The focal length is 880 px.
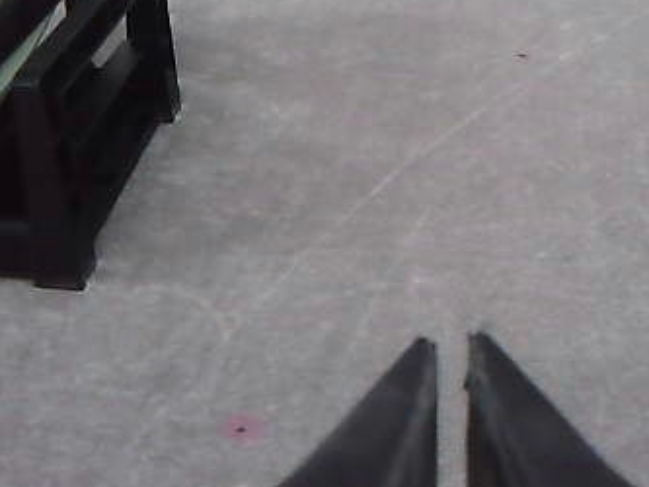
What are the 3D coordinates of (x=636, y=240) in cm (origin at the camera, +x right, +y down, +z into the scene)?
(11.6, 0.0, 31.9)

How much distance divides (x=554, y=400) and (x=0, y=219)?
7.22 inches

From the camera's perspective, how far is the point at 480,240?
0.321 meters

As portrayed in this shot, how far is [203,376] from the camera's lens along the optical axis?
10.82 inches

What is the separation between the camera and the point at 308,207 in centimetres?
33.9

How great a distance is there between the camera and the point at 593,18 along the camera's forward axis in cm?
47.0

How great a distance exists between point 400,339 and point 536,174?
0.110m

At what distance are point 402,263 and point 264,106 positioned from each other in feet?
0.396

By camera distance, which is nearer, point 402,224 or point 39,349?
point 39,349

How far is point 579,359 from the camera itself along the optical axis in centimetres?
27.5

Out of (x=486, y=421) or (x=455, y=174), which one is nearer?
(x=486, y=421)

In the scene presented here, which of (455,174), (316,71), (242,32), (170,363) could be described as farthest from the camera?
(242,32)

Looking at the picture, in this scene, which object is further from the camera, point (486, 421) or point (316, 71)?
point (316, 71)

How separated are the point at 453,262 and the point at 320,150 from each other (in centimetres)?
8.5

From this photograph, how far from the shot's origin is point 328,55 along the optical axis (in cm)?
43.4

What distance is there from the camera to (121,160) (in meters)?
0.342

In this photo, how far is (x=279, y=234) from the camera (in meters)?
0.326

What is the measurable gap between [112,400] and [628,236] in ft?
0.612

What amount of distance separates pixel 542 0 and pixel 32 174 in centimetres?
32.0

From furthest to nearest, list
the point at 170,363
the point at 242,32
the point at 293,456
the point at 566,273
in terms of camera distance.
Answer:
the point at 242,32, the point at 566,273, the point at 170,363, the point at 293,456

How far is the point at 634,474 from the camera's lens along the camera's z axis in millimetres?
242

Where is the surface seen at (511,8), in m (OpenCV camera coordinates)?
(0.104, -0.132, 0.478)

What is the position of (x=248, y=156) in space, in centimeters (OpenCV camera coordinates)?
(-3.1, -3.5, 36.5)
